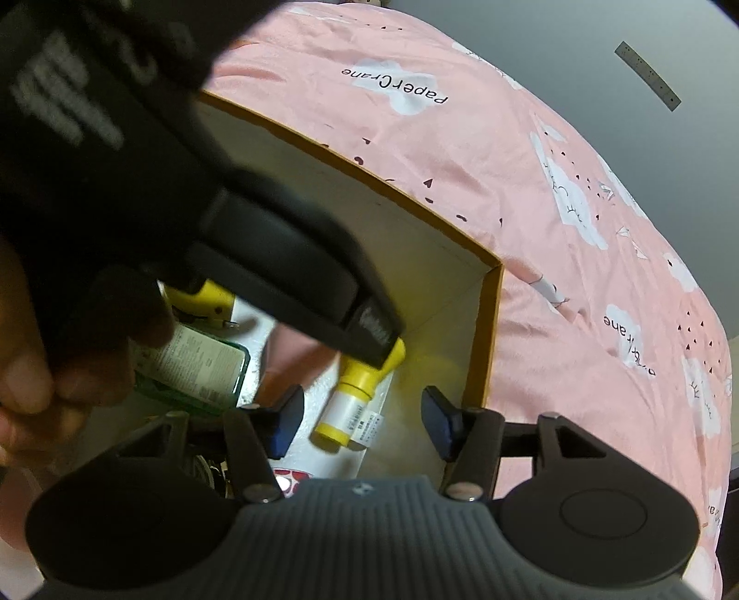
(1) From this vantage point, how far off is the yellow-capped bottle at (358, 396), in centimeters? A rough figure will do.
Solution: 21 centimeters
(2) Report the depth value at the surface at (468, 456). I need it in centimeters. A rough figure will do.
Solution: 7 centimeters
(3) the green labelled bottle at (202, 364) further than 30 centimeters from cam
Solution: no
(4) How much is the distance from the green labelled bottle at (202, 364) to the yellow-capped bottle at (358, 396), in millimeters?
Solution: 94 millimeters
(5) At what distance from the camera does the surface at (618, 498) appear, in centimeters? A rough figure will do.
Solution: 5 centimeters
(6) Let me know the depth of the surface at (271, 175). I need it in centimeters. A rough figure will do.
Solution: 18 centimeters
